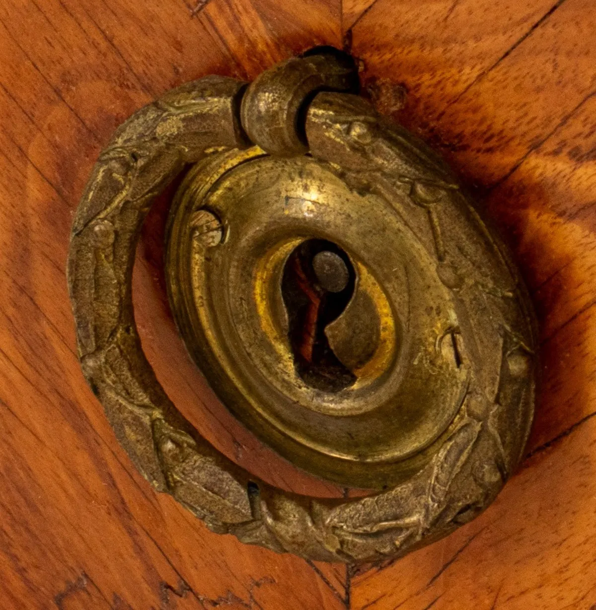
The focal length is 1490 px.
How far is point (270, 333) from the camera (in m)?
0.184
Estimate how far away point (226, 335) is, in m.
0.190
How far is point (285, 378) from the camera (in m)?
0.184
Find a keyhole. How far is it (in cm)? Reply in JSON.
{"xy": [317, 309], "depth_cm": 18.1}
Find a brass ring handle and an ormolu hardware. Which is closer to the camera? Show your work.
Brass ring handle: at (456, 271), depth ≈ 15.7 cm
Ormolu hardware: at (310, 313), depth ≈ 18.2 cm
Comparison: 15.7 < 18.2
Answer: brass ring handle
